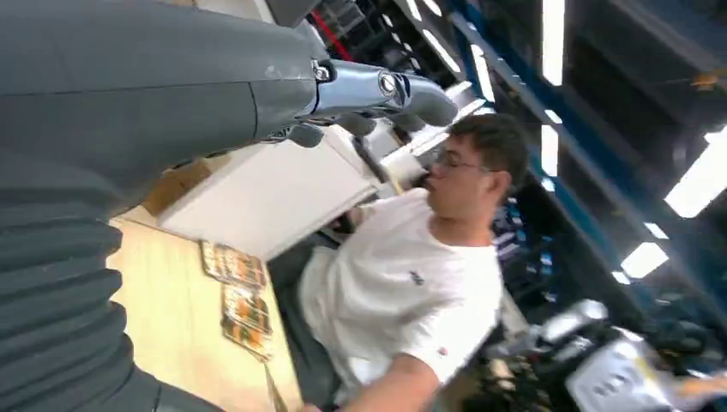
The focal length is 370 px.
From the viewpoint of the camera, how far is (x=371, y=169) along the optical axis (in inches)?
19.88
